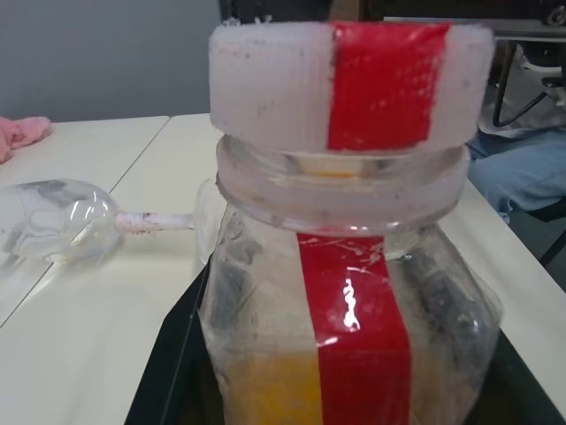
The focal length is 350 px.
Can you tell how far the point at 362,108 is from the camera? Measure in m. 0.06 metres
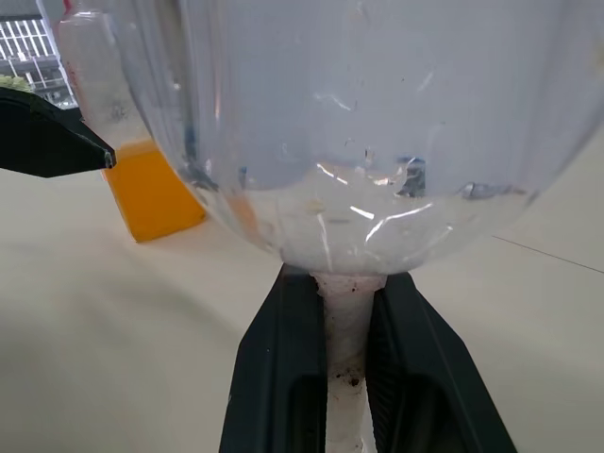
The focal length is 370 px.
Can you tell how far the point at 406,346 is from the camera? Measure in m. 0.06 metres
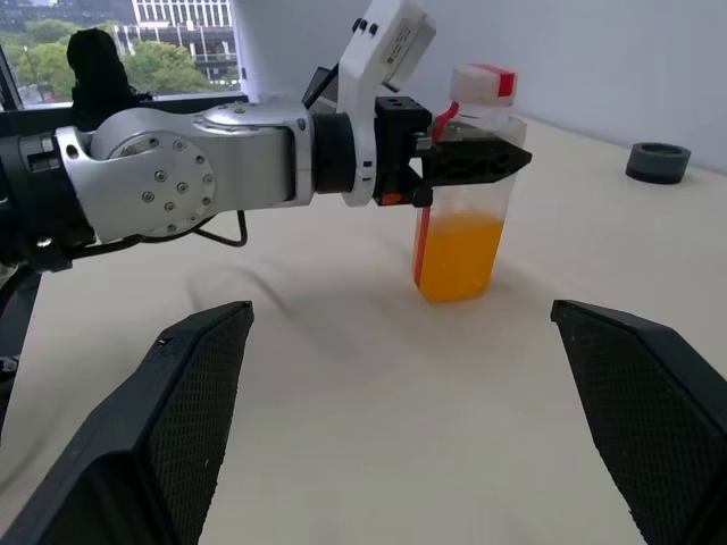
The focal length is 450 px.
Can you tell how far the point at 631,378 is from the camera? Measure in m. 0.08 metres
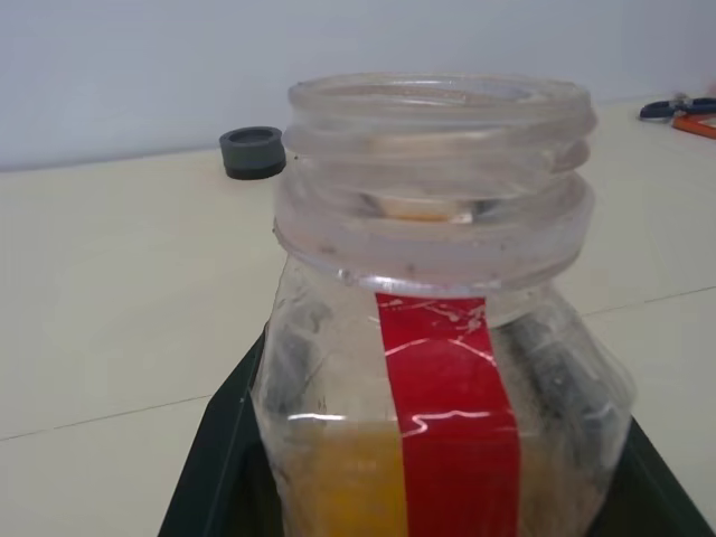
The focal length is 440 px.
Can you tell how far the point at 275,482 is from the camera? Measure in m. 0.06 metres
